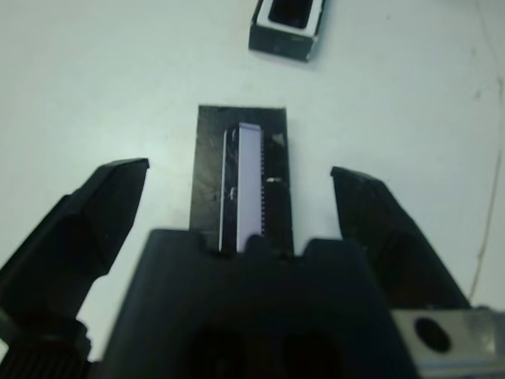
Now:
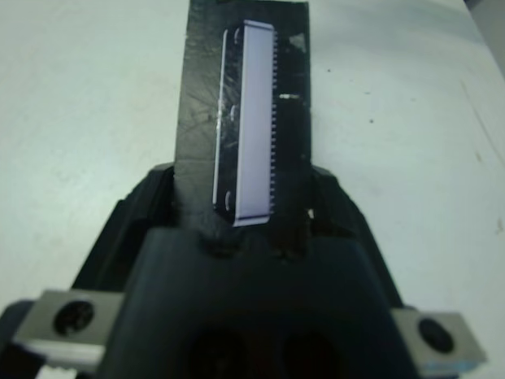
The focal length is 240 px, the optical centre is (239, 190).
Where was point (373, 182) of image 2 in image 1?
[379, 55]
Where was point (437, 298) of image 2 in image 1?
[409, 125]
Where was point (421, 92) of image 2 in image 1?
[437, 5]
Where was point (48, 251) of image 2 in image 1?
[175, 67]
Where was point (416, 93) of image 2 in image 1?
[432, 6]
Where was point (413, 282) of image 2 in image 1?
[393, 112]
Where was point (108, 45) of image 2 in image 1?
out of view
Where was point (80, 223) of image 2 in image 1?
[192, 56]
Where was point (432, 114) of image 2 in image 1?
[442, 20]
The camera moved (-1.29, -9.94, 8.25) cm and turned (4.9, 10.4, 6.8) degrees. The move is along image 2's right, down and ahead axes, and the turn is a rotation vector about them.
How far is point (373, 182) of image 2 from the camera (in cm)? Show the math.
Match in image 1: (379, 55)
Lens distortion: small
Corrected for the turn = (379, 55) rotated by (-4.9, -10.4, -6.8) degrees = (308, 78)
Parallax in y = 78 - 182 = -104 px
Pixels from centre = 78 - 190 = -112 px
Depth = (focal length · move down - pixels from centre · move ahead) / parallax = (240 · (-9.94) - (-112) · 8.25) / (-104) = (-2385.6 - (-924)) / (-104) = -1461.6 / (-104) = 14.1 cm
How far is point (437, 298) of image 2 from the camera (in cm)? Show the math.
Match in image 1: (409, 125)
Lens distortion: small
Corrected for the turn = (409, 125) rotated by (-4.9, -10.4, -6.8) degrees = (341, 137)
Parallax in y = 137 - 298 = -161 px
Pixels from centre = 137 - 190 = -53 px
Depth = (focal length · move down - pixels from centre · move ahead) / parallax = (240 · (-9.94) - (-53) · 8.25) / (-161) = (-2385.6 - (-437.25)) / (-161) = -1948.35 / (-161) = 12.1 cm
